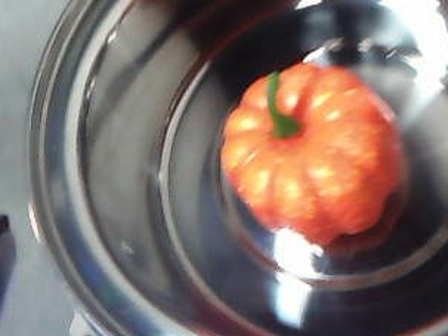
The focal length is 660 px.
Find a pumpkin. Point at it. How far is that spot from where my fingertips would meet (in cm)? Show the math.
Where the fingertips would meet: at (249, 233), depth ≈ 13.4 cm
Pumpkin: at (312, 150), depth ≈ 27.3 cm
Ahead = object depth − fingertip depth = 27.3 − 13.4 = 13.9 cm
Right of the fingertips ≈ 2.6 cm
Down from the fingertips ≈ -0.7 cm
Total distance = √(ahead² + right² + down²) = √(13.9² + 2.6² + (-0.7)²) = 14.2 cm
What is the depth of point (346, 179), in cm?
26.5
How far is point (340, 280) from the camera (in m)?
0.32
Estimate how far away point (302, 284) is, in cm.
32.2
